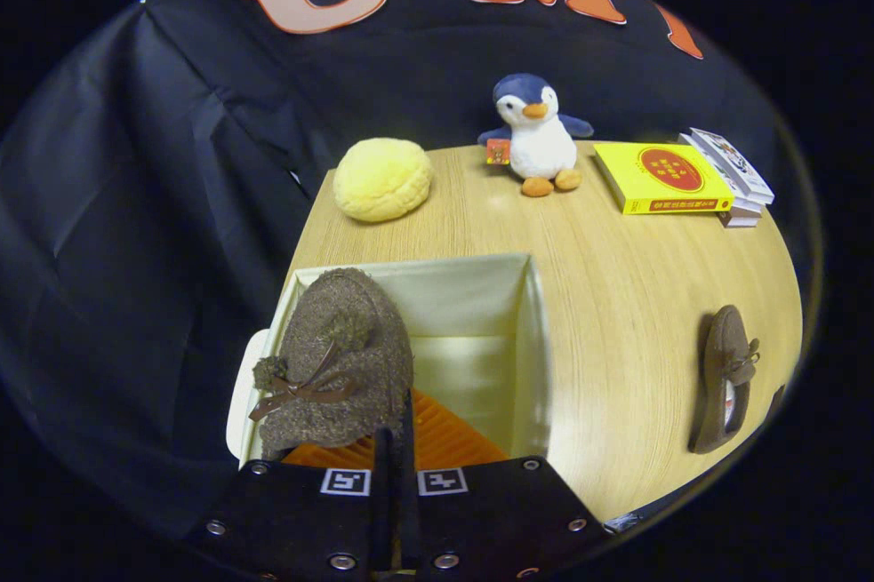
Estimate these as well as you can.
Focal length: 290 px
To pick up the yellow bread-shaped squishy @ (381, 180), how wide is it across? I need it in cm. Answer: About 14.8 cm
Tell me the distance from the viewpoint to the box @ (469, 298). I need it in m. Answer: About 0.236 m
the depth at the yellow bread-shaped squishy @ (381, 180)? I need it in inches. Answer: About 15.7 in
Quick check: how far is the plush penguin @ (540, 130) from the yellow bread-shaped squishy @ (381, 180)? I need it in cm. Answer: About 26.0 cm
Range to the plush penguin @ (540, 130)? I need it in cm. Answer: About 35.1 cm
